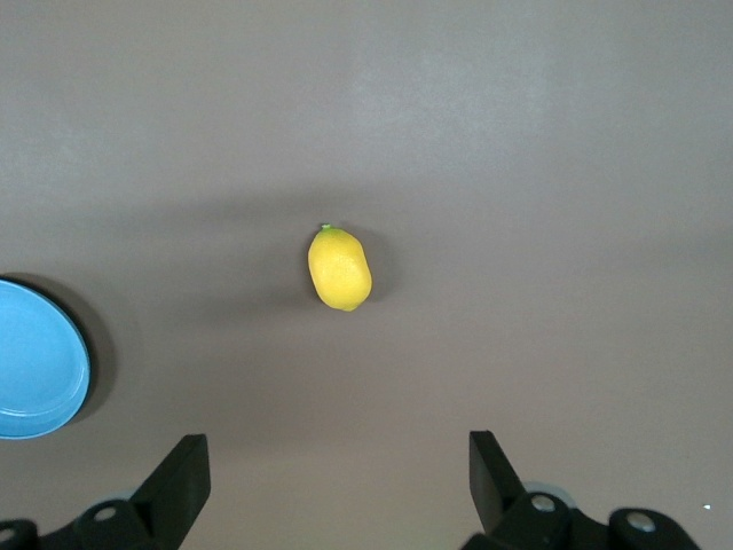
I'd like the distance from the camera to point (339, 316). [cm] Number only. 51.0
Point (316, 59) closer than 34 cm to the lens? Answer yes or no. no
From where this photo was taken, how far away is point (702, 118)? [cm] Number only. 45.5
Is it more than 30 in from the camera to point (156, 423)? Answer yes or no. no
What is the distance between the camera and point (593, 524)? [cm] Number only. 10.5
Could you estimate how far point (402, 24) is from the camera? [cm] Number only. 43.0
